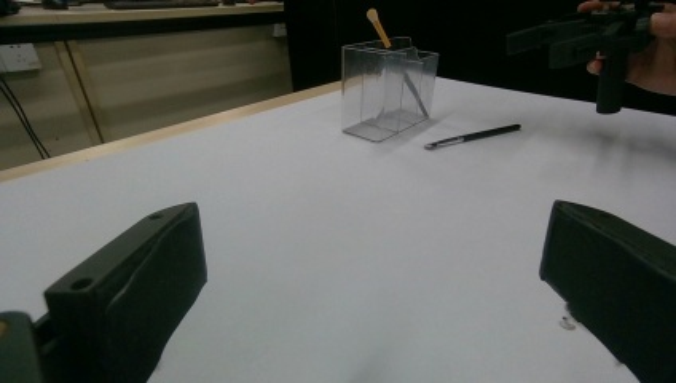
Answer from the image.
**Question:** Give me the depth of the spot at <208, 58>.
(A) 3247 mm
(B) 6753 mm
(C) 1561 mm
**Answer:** C

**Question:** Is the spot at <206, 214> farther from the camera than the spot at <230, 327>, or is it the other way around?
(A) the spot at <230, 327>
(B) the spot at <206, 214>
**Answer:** B

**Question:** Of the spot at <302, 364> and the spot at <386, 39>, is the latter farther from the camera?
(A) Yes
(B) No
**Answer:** A

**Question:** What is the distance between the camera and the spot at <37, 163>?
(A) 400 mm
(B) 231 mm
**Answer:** A

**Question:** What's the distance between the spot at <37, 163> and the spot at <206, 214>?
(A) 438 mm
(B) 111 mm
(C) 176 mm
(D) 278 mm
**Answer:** D

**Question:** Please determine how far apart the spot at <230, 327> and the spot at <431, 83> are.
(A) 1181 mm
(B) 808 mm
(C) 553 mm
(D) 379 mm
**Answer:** D

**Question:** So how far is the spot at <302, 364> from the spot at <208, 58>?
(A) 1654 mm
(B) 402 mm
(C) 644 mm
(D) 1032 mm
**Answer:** A

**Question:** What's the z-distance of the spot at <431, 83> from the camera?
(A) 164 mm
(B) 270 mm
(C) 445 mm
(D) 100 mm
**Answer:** C

